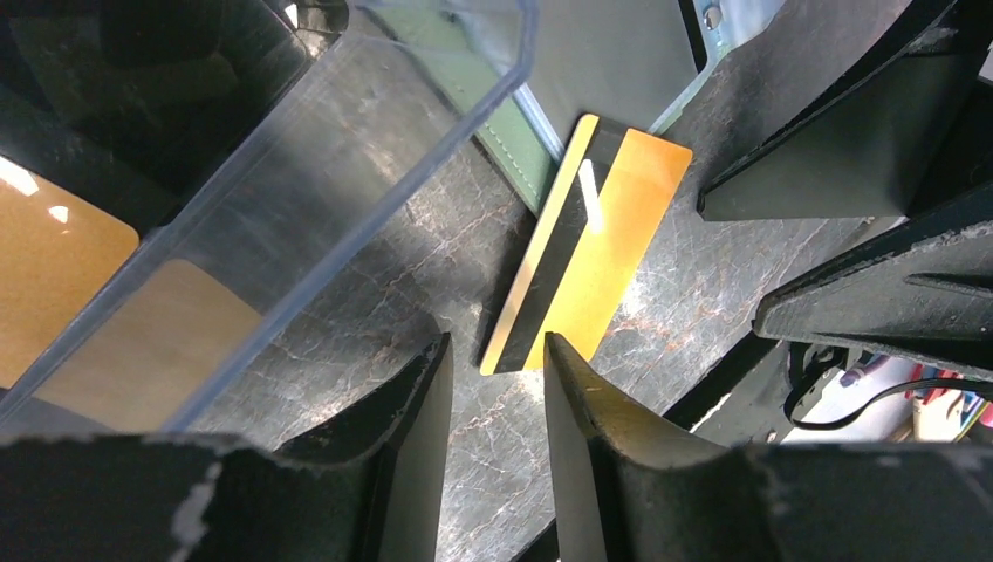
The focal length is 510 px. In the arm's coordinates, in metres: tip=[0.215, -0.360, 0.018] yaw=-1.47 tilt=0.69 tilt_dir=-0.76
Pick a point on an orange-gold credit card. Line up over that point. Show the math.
Orange-gold credit card: at (622, 170)
Where the gripper would land: (479, 329)
Error right in the image ≈ 0.043 m
Error up in the image ≈ 0.046 m
Image right, in the arm's axes = (cos(yaw), sin(yaw)) = (cos(-1.47), sin(-1.47)) = (0.101, -0.995)
Image up, in the arm's axes = (-sin(yaw), cos(yaw)) = (0.995, 0.101)
Move = error right × image right + error up × image up = 0.043 × (0.101, -0.995) + 0.046 × (0.995, 0.101) = (0.050, -0.038) m
Goal = tip + move = (0.215, -0.360) + (0.050, -0.038) = (0.265, -0.398) m
Distance to move = √(0.050² + (-0.038)²) = 0.063 m
Lined up before moving (within 0.02 m)? 0.063 ≥ 0.02, so no
